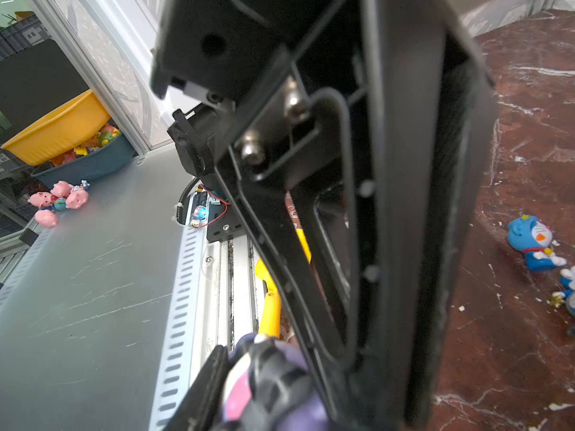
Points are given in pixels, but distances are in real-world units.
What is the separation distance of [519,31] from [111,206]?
93.2 centimetres

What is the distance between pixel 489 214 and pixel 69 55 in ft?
2.63

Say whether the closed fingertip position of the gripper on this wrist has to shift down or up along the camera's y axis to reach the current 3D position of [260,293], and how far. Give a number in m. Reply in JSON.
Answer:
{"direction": "down", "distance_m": 0.038}

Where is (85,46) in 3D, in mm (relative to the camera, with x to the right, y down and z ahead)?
(-443, -346, 503)

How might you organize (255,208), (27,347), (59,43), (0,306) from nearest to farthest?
(255,208), (27,347), (0,306), (59,43)

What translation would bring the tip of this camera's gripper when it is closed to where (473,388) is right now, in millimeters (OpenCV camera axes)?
(150, 74, 103)

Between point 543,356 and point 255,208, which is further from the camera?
point 543,356

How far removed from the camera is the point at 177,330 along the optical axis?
27.9 cm

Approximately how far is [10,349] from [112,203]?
0.28 metres

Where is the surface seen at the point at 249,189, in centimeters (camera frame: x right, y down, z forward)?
(-1.2, -0.7, 7.6)

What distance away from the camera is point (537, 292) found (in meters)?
0.23

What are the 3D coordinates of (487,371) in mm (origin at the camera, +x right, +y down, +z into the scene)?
(156, 115, 202)

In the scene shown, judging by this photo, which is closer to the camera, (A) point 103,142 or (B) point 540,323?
(B) point 540,323

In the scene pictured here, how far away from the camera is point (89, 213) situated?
0.51 m

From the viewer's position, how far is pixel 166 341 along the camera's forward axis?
27.4 cm

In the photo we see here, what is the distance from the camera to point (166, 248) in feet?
1.24

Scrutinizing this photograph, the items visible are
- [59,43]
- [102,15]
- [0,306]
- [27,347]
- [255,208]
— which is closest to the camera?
[255,208]

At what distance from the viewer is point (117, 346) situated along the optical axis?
284 mm

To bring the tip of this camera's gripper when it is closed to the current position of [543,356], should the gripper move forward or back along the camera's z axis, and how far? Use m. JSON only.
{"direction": "forward", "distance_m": 0.108}

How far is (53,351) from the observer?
0.983 ft

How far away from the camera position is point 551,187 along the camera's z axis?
0.960 ft

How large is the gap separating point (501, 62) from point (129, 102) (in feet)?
2.61

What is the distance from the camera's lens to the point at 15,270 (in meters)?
0.44

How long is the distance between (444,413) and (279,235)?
0.22 meters

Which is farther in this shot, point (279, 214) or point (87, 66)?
point (87, 66)

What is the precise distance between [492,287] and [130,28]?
0.45 metres

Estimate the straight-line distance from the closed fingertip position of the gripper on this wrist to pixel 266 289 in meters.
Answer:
0.21
